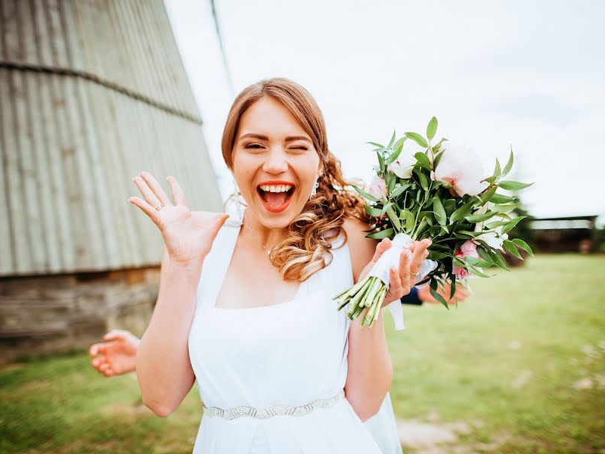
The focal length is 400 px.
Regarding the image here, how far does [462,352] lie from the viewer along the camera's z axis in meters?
6.48

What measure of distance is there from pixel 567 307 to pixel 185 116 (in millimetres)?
9632

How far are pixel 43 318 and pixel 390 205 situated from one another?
6262 mm

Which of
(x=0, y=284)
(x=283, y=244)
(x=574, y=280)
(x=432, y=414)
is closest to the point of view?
(x=283, y=244)

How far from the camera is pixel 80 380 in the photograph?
18.2ft

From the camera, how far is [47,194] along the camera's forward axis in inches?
239

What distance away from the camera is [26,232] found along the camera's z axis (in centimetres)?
588

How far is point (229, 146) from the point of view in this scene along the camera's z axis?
74.6 inches

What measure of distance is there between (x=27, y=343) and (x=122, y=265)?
1.73m

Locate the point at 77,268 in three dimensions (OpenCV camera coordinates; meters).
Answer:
(-3.29, 0.60, 5.99)

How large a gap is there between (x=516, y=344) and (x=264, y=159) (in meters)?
6.75

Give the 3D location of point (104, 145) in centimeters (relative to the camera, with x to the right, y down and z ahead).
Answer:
(-318, -131, 657)

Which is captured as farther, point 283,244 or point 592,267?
point 592,267

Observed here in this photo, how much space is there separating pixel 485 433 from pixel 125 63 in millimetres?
7715

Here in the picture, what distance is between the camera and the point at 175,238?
1737mm

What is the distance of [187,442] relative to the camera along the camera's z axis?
4.07 m

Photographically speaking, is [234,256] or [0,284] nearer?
[234,256]

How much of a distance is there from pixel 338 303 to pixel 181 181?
7.07 meters

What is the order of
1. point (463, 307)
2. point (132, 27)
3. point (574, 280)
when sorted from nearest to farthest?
point (132, 27) → point (463, 307) → point (574, 280)

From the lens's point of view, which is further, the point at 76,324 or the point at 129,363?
the point at 76,324

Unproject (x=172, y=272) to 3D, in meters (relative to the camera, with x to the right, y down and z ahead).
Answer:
(-0.56, 0.19, 1.75)

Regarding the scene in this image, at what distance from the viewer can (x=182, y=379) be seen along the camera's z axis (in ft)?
5.98

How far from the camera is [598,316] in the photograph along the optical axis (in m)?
8.12
